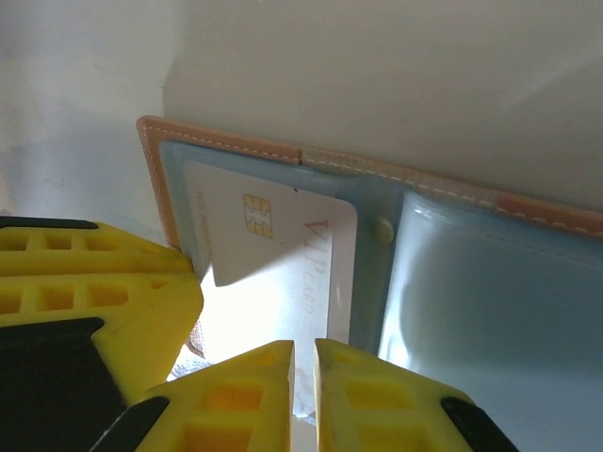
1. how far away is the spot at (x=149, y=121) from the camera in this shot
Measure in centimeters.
11.6 cm from the camera.
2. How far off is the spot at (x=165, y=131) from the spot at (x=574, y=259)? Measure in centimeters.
The distance is about 10.5 cm.
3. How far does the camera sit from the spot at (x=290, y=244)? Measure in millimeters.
About 94 mm.
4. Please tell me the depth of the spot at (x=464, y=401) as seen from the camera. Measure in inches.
It's roughly 2.4 in from the lens.
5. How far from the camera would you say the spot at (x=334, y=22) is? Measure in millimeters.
Somewhere near 73 mm.
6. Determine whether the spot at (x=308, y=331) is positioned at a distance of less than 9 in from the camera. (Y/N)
Y
